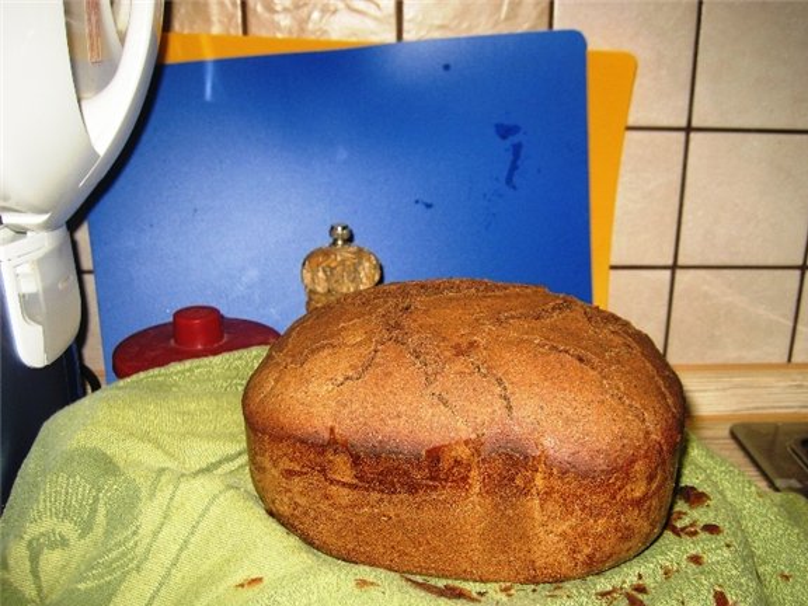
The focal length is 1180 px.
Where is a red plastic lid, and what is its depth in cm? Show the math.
Pixel: (187, 340)
Edges: (112, 355), (275, 330)
Apparent span = sqrt((275 - 112)^2 + (355 - 330)^2) = 165 px
Actual span: about 10.7 cm
Distance = focal length * actual span / apparent span = 1180 * 10.7 / 165 = 76.5 cm
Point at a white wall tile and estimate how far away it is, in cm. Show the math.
Pixel: (748, 198)
Edges: (689, 264), (801, 135)
Apparent span = sqrt((801 - 689)^2 + (264 - 135)^2) = 171 px
Actual span: about 12.7 cm
Distance = focal length * actual span / apparent span = 1180 * 12.7 / 171 = 87.6 cm
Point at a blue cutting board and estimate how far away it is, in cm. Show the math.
Pixel: (357, 166)
Edges: (91, 220), (584, 132)
Apparent span = sqrt((584 - 91)^2 + (220 - 132)^2) = 501 px
Actual span: about 35.5 cm
Distance = focal length * actual span / apparent span = 1180 * 35.5 / 501 = 83.6 cm
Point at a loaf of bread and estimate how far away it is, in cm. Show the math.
Pixel: (466, 431)
Edges: (247, 418), (676, 448)
Apparent span = sqrt((676 - 247)^2 + (448 - 418)^2) = 430 px
Actual span: about 22.4 cm
Distance = focal length * actual span / apparent span = 1180 * 22.4 / 430 = 61.5 cm
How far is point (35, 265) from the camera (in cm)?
67.2
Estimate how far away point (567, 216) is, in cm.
85.7
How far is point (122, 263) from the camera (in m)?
0.839
